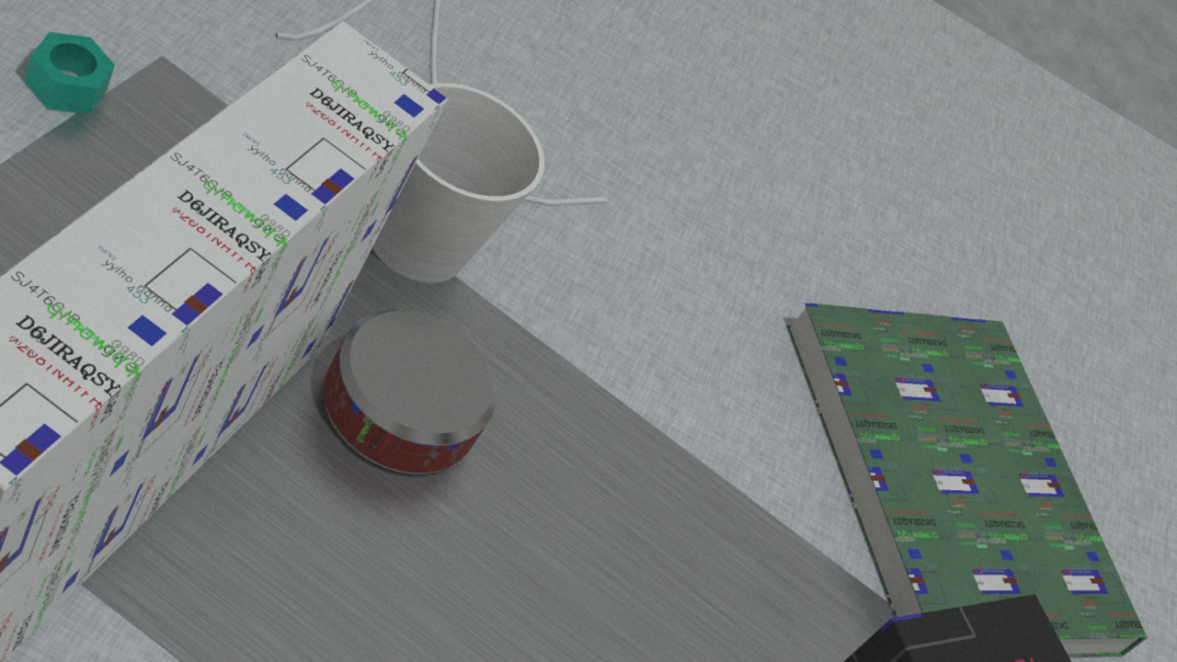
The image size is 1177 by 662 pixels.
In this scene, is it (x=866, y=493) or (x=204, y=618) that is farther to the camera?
(x=866, y=493)

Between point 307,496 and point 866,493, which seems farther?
point 866,493

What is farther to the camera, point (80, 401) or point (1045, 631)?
point (1045, 631)

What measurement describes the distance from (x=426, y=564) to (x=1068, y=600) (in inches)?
15.18

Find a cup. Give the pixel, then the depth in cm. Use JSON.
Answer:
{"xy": [468, 161], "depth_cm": 98.0}

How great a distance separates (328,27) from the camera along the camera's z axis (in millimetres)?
1065

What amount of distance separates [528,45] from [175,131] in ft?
0.90

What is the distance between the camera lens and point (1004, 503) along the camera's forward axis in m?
1.02

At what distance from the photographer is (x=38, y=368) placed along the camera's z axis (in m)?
0.60

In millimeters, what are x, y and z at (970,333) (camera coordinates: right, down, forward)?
(245, 1, 1111)

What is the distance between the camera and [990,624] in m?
0.74

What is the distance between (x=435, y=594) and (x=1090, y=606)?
39.7 cm

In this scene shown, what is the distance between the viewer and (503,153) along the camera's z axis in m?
0.97

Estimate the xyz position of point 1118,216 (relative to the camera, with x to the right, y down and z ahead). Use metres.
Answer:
(0.403, -0.087, 1.318)

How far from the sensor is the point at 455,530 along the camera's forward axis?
87.2 centimetres

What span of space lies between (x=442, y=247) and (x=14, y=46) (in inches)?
10.24

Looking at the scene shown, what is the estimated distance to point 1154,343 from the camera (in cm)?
123.5

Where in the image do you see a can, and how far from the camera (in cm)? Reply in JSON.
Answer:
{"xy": [409, 391], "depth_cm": 86.9}

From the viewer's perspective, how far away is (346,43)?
769 mm
